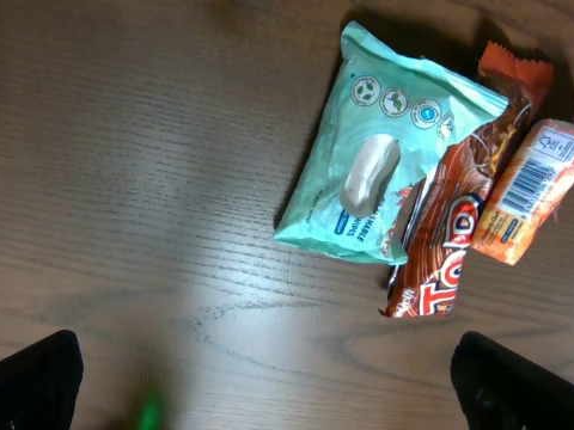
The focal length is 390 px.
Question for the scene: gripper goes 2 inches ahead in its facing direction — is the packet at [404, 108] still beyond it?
yes
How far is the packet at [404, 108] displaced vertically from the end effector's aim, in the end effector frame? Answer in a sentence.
The up/down move of the end effector in its own frame that lines it up with the packet at [404, 108] is 1.5 inches up.
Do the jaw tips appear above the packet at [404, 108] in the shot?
No.
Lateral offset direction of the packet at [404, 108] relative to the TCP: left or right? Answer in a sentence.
Measured against the claw, the packet at [404, 108] lies right.
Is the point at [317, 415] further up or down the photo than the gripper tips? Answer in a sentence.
The point at [317, 415] is further down in the photo.
